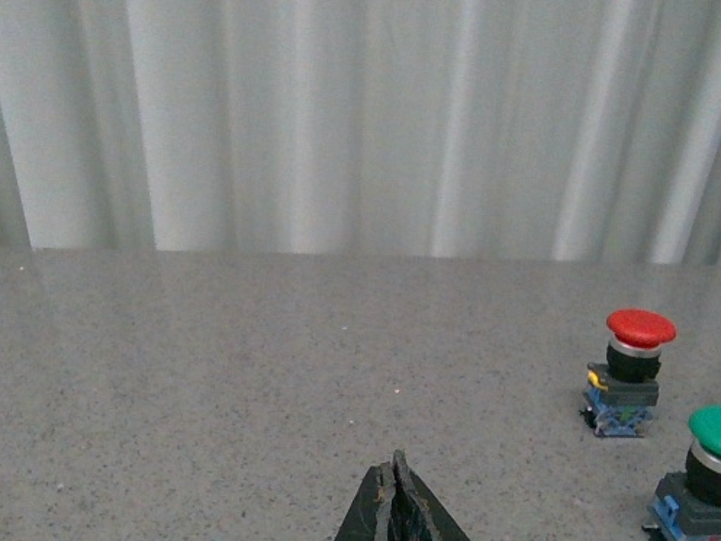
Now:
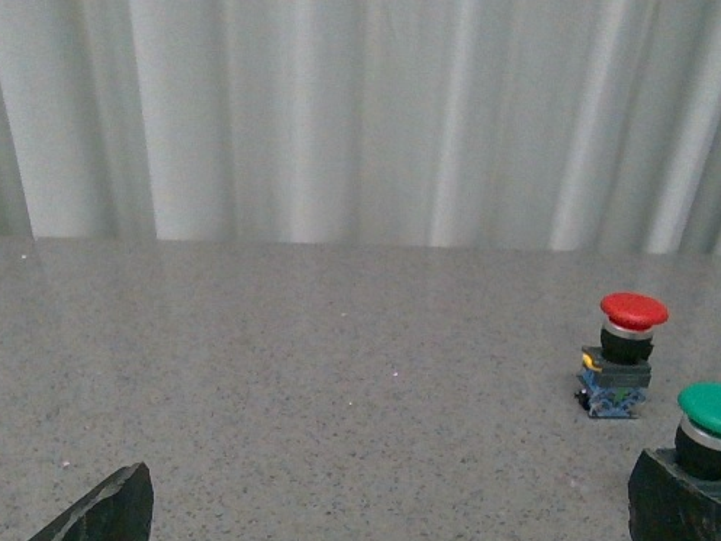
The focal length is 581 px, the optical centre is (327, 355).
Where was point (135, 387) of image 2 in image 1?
[132, 405]
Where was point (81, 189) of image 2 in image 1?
[80, 199]
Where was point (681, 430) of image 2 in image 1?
[691, 454]
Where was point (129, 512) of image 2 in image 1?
on the gripper
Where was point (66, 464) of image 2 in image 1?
[60, 487]
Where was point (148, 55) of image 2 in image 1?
[147, 66]
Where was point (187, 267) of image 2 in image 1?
[186, 279]
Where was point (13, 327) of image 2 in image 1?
[9, 341]
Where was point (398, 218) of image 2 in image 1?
[399, 228]
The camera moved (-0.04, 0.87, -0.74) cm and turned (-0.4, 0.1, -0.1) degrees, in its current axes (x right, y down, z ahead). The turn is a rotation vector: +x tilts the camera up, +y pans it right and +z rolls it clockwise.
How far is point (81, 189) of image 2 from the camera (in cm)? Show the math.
Match in image 1: (80, 199)
Lens distortion: small
Without the rotation = (80, 199) rotated by (0.4, -0.1, 0.1) degrees = (79, 194)
Parallax in y = 194 - 189 = 5 px, too small to triangulate
Depth ≈ 67.4 cm
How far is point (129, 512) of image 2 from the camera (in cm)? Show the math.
Match in image 1: it moves with the camera, so can't triangulate
Depth ≈ 8.8 cm
